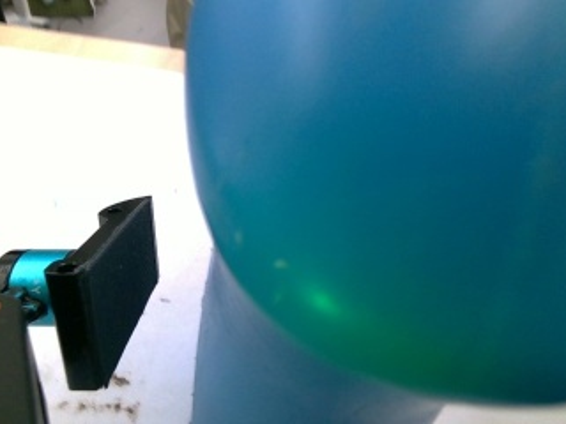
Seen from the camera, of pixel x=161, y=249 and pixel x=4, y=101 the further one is pixel x=4, y=101.
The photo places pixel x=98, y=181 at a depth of 24 cm.
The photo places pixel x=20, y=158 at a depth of 24 cm.
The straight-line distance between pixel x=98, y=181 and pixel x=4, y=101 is 14 cm.
